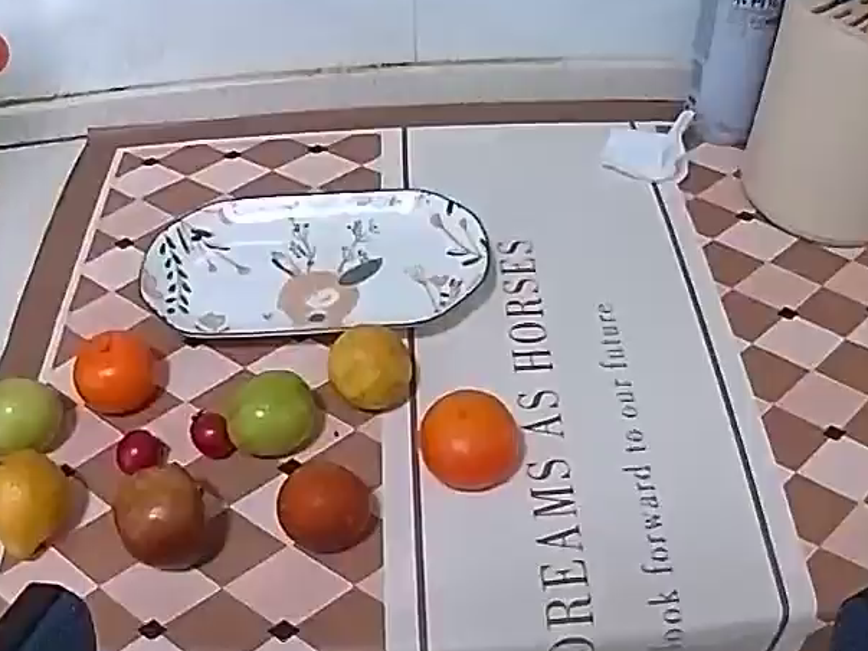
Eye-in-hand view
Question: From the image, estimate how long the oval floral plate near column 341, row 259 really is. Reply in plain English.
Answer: From one end to the other, the oval floral plate near column 341, row 259 is roughly 0.279 m.

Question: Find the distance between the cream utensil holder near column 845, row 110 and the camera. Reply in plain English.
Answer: The cream utensil holder near column 845, row 110 has a depth from the camera of 0.644 m.

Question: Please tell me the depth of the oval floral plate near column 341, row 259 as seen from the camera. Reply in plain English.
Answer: The picture puts the oval floral plate near column 341, row 259 at a depth of 0.712 m.

